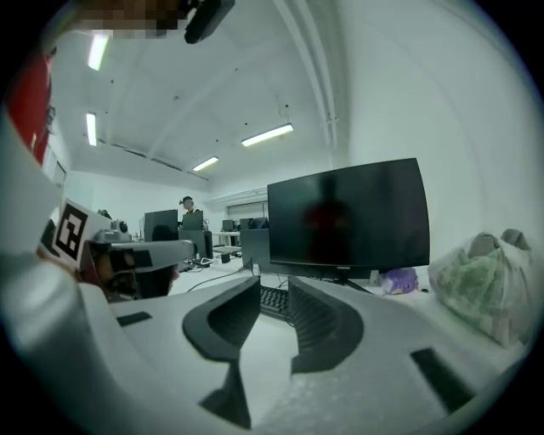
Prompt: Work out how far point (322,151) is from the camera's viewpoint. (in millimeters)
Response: 3359

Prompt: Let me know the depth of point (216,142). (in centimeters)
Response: 328.8

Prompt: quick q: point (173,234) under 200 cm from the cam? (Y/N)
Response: Y

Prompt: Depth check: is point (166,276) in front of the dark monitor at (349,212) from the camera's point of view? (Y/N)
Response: Y

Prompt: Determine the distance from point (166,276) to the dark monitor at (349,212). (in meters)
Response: 0.509

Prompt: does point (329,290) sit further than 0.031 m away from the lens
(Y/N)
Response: Y

